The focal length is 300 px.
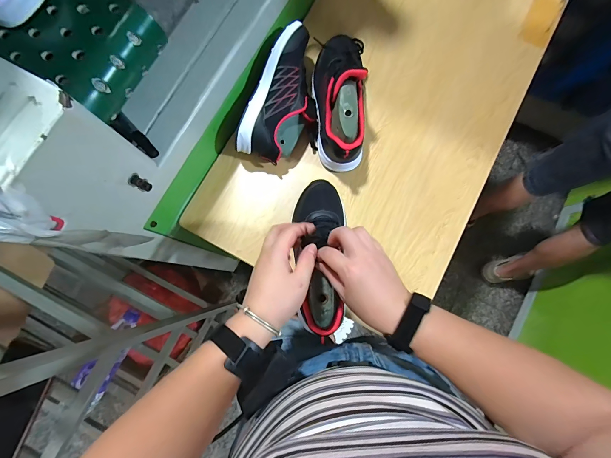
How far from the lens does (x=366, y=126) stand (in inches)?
23.23

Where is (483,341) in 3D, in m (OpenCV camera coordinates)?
(0.189, 0.120, 0.318)

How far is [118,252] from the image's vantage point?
1.454 feet

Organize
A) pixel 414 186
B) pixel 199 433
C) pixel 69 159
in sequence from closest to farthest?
pixel 199 433, pixel 69 159, pixel 414 186

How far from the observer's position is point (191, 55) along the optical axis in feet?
1.547

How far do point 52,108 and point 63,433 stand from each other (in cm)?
42.7

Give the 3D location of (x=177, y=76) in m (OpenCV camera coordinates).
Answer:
(-0.198, -0.237, 0.465)

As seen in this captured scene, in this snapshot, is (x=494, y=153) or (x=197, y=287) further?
(x=197, y=287)

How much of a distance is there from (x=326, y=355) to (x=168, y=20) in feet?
1.623

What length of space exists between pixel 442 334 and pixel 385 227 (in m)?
0.253

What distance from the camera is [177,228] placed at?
565mm

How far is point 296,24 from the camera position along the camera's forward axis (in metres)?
0.529

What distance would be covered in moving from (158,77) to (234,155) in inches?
6.88

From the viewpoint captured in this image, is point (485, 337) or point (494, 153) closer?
point (485, 337)

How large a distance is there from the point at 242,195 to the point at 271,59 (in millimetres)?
240

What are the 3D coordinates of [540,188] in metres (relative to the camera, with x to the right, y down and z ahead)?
(0.659, -0.112, 0.839)

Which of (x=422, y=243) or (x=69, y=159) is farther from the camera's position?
(x=422, y=243)

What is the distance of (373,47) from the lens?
24.21 inches

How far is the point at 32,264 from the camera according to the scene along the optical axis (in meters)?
0.624

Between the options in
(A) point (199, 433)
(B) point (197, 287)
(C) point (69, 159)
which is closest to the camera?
(A) point (199, 433)

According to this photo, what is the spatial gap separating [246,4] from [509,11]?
518mm

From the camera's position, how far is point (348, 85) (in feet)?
1.596

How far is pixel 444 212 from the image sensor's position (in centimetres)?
55.9
